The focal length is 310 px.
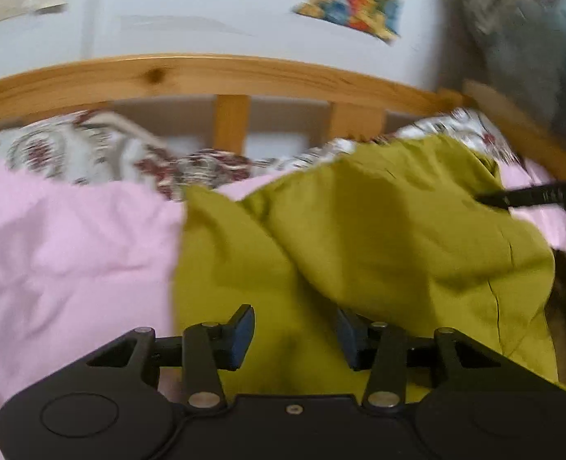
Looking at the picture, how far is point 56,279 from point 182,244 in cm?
10.5

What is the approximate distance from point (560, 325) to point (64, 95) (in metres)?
0.622

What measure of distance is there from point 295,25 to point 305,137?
0.641ft

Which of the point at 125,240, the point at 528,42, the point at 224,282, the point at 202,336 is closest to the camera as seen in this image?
the point at 202,336

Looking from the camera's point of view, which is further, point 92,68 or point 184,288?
point 92,68

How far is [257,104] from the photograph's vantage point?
0.429 meters

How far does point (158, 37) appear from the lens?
35.0 cm

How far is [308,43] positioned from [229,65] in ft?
0.580

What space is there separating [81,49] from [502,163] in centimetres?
62.9

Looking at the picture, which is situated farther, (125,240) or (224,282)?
(125,240)

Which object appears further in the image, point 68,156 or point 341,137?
point 341,137

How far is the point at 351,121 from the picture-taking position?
491mm

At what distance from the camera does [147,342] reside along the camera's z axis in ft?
0.279

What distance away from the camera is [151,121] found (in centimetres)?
36.8

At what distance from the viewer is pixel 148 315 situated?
19.8cm

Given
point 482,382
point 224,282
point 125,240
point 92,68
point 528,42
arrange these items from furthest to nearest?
1. point 528,42
2. point 92,68
3. point 125,240
4. point 224,282
5. point 482,382

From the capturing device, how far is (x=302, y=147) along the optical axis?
0.504 m

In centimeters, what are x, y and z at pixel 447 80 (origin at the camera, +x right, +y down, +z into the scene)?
(39.9, -37.6, 63.2)

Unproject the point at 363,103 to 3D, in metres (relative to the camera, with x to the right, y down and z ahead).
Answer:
(0.132, -0.211, 0.480)

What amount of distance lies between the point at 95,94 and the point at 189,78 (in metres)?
0.119

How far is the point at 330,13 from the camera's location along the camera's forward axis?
1.441 feet

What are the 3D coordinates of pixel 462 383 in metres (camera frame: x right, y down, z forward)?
(0.042, 0.036, 0.059)

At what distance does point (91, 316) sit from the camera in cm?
17.9
